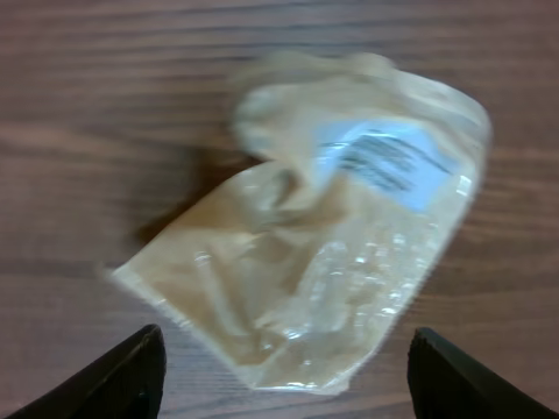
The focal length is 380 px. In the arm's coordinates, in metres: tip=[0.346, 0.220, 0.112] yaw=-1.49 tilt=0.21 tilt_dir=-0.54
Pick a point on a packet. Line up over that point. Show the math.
Packet: at (284, 269)
Where the gripper would land: (265, 238)
Error right in the image ≈ 0.008 m
Error up in the image ≈ -0.013 m
Image right, in the arm's axes = (cos(yaw), sin(yaw)) = (cos(-1.49), sin(-1.49)) = (0.081, -0.997)
Image up, in the arm's axes = (-sin(yaw), cos(yaw)) = (0.997, 0.081)
Move = error right × image right + error up × image up = 0.008 × (0.081, -0.997) + (-0.013) × (0.997, 0.081) = (-0.012, -0.009) m
Target = tip + move = (0.346, 0.220) + (-0.012, -0.009) = (0.334, 0.211) m
Length of the move = √((-0.012)² + (-0.009)²) = 0.015 m
Lined up to begin with (within 0.02 m)? 0.015 < 0.02, so yes
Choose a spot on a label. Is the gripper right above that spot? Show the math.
Label: at (386, 151)
Where the gripper would land: (265, 238)
Error right in the image ≈ 0.051 m
Error up in the image ≈ 0.039 m
Image right, in the arm's axes = (cos(yaw), sin(yaw)) = (cos(-1.49), sin(-1.49)) = (0.081, -0.997)
Image up, in the arm's axes = (-sin(yaw), cos(yaw)) = (0.997, 0.081)
Move = error right × image right + error up × image up = 0.051 × (0.081, -0.997) + 0.039 × (0.997, 0.081) = (0.043, -0.048) m
Target = tip + move = (0.346, 0.220) + (0.043, -0.048) = (0.389, 0.172) m
Length of the move = √(0.043² + (-0.048)²) = 0.064 m
Lined up (within 0.02 m)? 0.064 ≥ 0.02, so no
